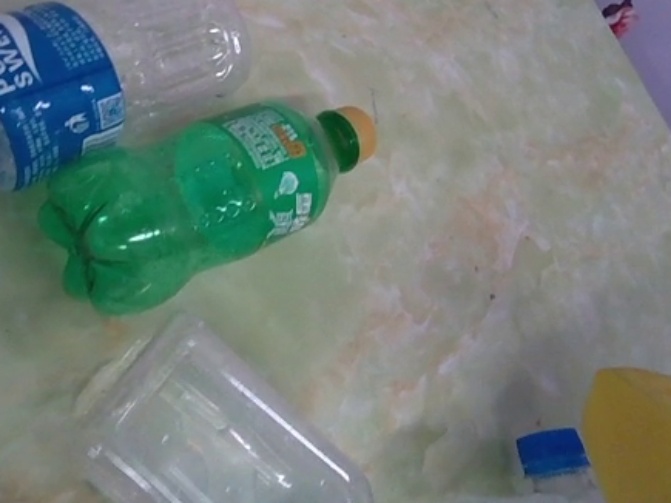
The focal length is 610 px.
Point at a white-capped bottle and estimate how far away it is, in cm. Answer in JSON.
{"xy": [30, 87], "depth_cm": 20.2}
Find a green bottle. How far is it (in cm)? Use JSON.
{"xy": [148, 216], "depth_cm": 21.2}
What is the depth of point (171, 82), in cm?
24.6
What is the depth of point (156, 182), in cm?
21.8
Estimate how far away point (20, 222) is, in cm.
24.4
